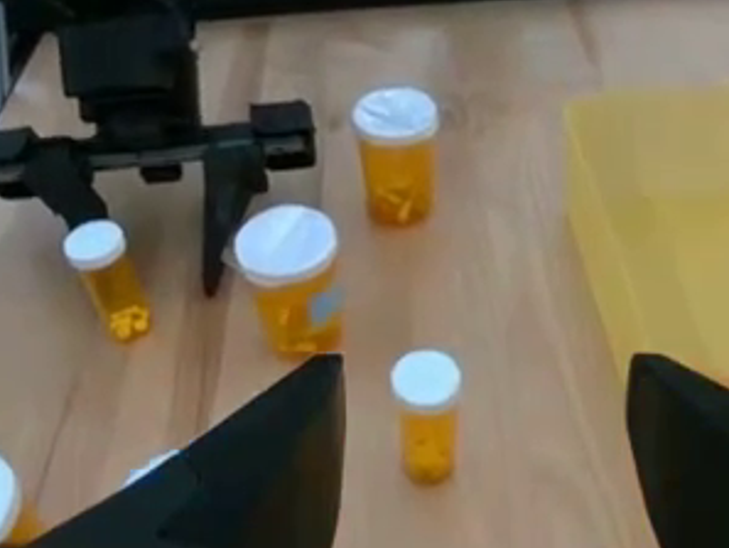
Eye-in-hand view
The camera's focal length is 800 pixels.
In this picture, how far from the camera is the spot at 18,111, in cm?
56.7 cm
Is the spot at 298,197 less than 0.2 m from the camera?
no
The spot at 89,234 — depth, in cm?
37.6 cm
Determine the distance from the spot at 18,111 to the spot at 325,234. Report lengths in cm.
32.3 cm
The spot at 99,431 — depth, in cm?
37.5 cm
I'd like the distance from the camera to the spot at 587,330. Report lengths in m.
0.388 m
